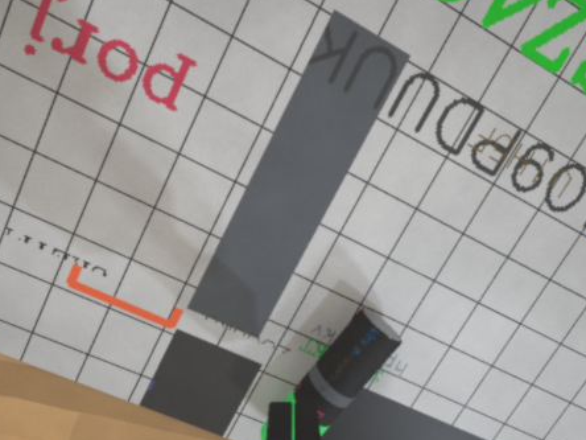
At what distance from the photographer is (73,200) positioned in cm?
15.6

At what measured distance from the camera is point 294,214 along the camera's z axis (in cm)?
16.1

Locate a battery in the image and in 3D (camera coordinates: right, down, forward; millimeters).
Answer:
(345, 367), at (21, 58, 156)

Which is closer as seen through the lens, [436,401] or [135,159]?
[135,159]

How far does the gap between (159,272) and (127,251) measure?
15 millimetres

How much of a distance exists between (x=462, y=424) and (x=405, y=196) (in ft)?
0.381

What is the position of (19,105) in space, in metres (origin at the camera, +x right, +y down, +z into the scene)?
(-0.099, -0.041, 0.148)

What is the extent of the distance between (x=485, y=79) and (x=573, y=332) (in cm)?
12.2

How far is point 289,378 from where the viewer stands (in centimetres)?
17.8

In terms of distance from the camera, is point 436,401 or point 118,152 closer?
point 118,152

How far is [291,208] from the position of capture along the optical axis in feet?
0.527

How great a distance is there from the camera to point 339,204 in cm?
16.1

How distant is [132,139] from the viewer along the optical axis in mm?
152

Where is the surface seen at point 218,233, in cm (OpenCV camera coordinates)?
(-3.0, 0.5, 16.1)

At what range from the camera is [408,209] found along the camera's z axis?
0.535ft

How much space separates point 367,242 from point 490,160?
0.059 meters

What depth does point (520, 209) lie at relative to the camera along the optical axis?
165 mm
